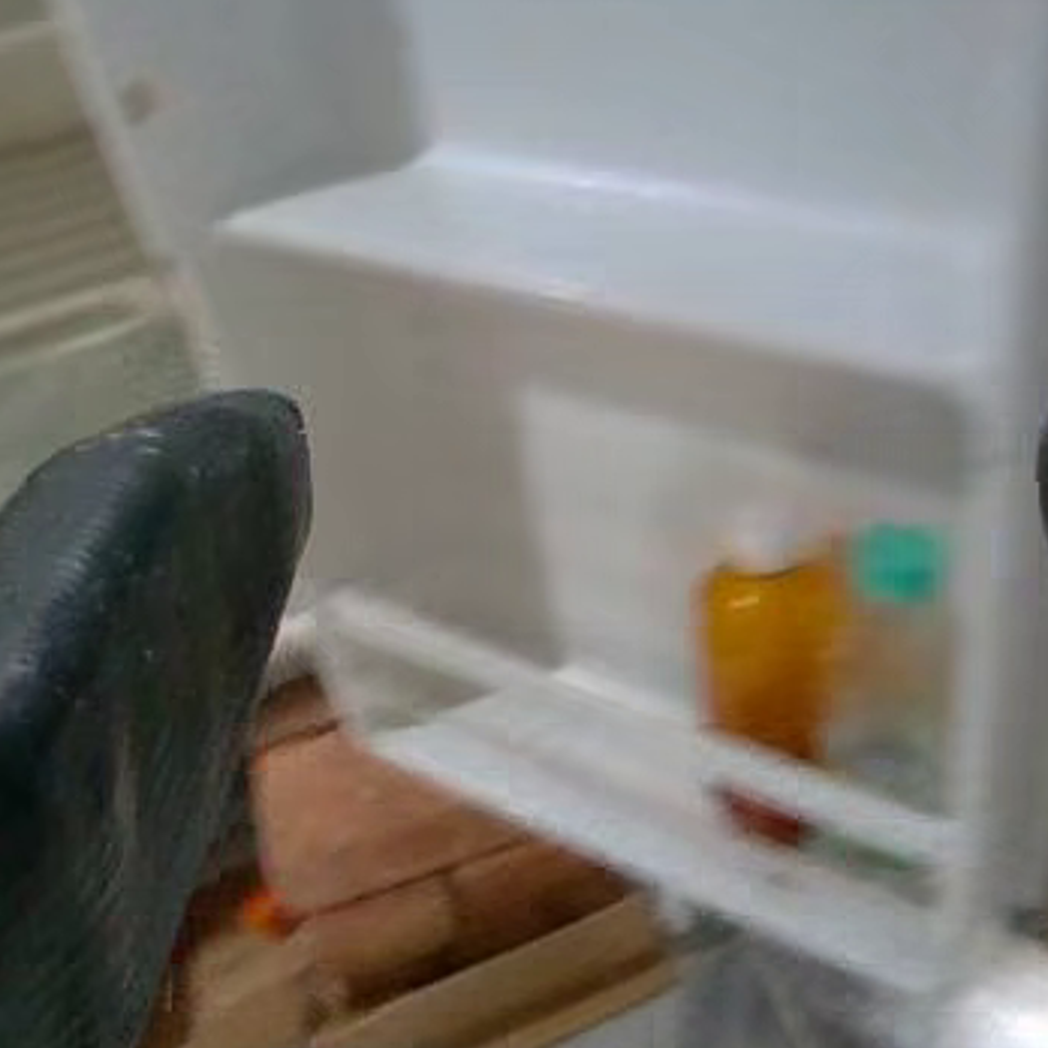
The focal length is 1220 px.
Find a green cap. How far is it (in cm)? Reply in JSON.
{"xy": [895, 558], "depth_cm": 45.6}
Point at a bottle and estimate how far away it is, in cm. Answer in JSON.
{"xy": [775, 594], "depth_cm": 49.8}
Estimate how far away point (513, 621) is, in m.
0.687
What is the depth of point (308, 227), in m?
0.480
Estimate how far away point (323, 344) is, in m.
0.559
